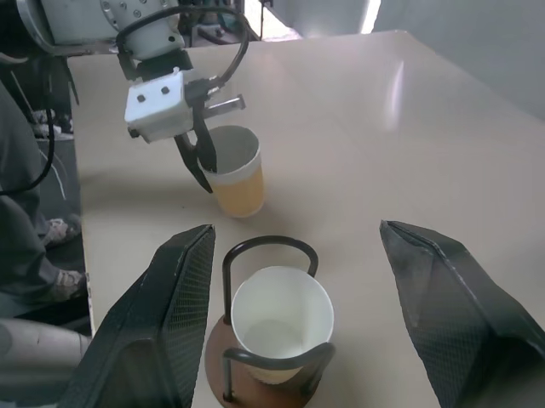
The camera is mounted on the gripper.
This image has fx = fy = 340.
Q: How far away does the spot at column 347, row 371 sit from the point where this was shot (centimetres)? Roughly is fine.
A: 30 centimetres
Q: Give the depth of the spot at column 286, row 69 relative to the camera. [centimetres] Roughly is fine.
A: 66 centimetres
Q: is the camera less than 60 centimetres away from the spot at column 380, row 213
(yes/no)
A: Yes
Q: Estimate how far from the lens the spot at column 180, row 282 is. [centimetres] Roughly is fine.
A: 7 centimetres
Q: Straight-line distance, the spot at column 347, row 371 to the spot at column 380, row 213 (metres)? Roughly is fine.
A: 0.20 metres
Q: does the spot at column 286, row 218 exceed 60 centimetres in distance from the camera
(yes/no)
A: No
